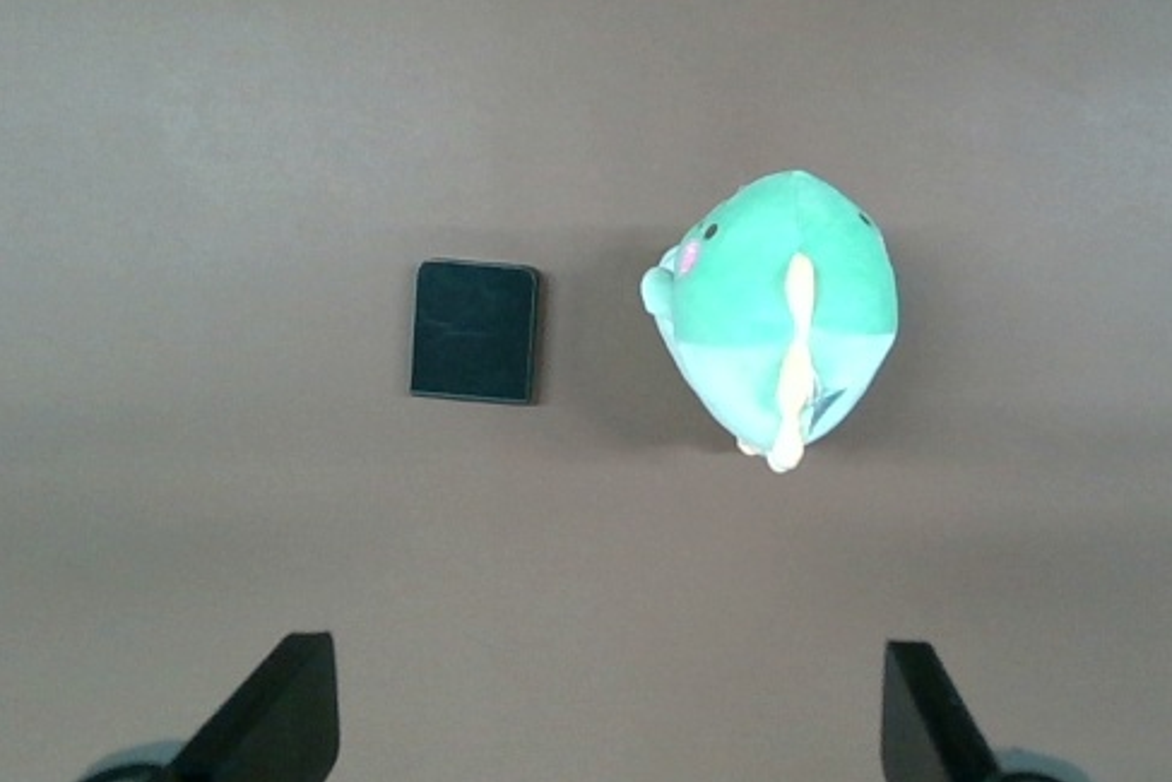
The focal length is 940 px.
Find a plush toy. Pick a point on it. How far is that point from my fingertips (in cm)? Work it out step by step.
Where the fingertips would meet: at (618, 662), depth ≈ 16.4 cm
Plush toy: at (773, 301), depth ≈ 39.2 cm
Forward = object depth - fingertip depth = 39.2 - 16.4 = 22.8 cm
Right of the fingertips ≈ 5.0 cm
Down from the fingertips ≈ -6.9 cm
Distance = √(forward² + right² + down²) = √(22.8² + 5.0² + (-6.9)²) = 24.3 cm
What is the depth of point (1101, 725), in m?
0.596
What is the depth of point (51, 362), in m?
0.574
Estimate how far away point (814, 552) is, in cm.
58.7
